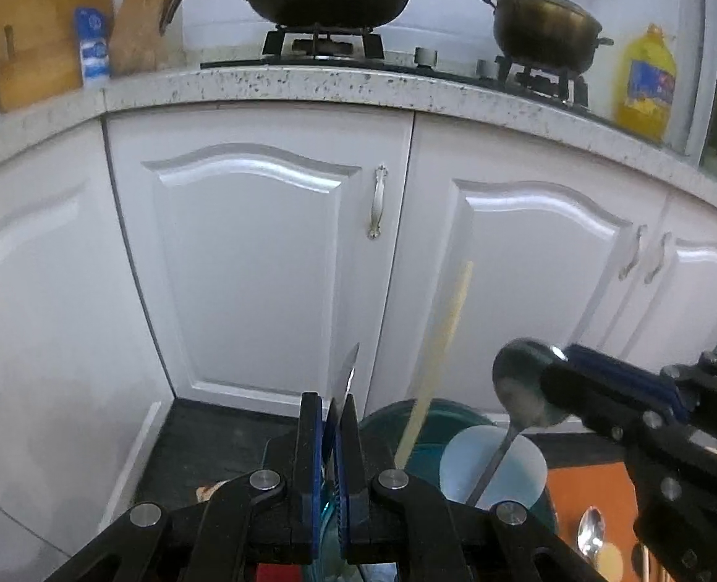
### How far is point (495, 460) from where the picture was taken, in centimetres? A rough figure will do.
approximately 15 centimetres

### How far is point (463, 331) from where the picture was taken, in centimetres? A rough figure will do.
approximately 65 centimetres

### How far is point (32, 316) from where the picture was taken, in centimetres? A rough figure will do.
approximately 35 centimetres

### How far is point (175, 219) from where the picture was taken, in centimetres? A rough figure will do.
approximately 54 centimetres

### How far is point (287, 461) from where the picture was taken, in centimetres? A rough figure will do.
approximately 8 centimetres

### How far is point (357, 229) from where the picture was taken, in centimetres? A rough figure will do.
approximately 54 centimetres

